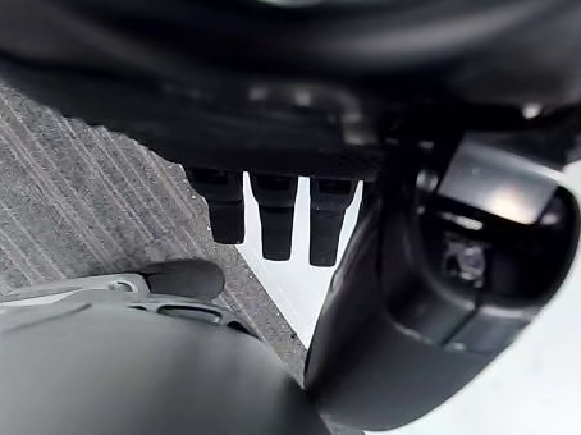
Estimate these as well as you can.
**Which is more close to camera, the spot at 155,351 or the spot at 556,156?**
The spot at 556,156.

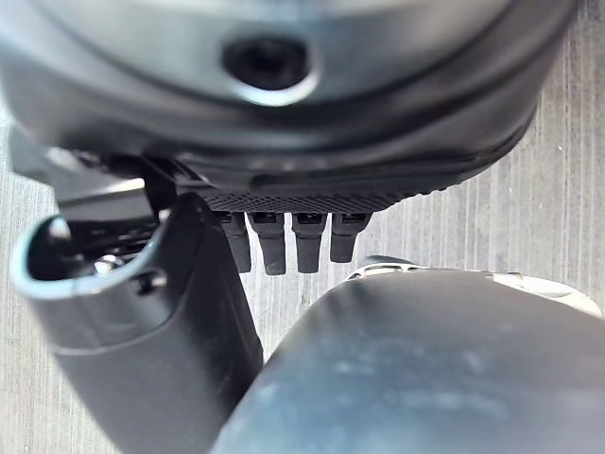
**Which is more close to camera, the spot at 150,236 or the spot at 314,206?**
The spot at 150,236.

